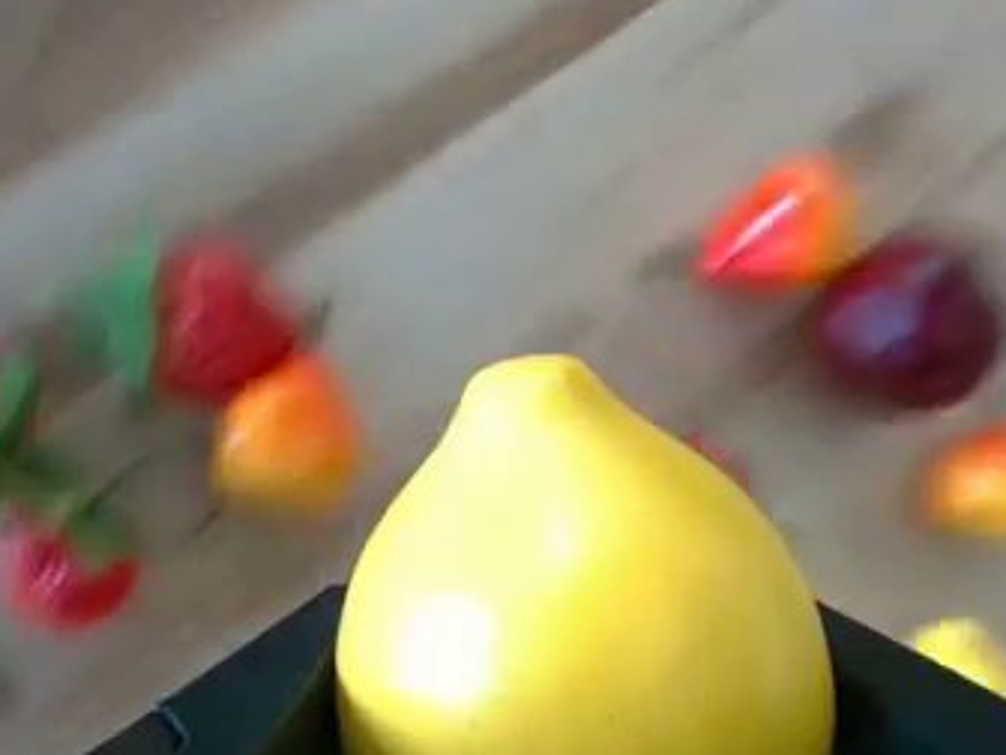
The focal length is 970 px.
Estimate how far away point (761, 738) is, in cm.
7.1
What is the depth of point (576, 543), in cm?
7.2
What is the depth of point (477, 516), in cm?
7.5
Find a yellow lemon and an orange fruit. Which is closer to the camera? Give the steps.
Yellow lemon: pixel (585, 666), depth ~ 6.9 cm
Orange fruit: pixel (288, 435), depth ~ 19.0 cm
Compare the depths: 6.9 < 19.0
Answer: yellow lemon
